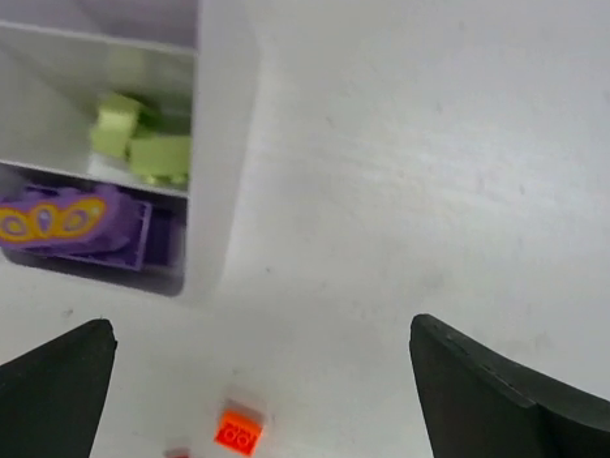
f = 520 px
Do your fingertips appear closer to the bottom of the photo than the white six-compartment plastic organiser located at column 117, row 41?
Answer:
Yes.
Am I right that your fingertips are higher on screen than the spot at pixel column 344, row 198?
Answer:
No.
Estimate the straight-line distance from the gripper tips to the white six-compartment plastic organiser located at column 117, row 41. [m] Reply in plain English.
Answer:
Right now, the white six-compartment plastic organiser located at column 117, row 41 is 0.117 meters from the gripper tips.
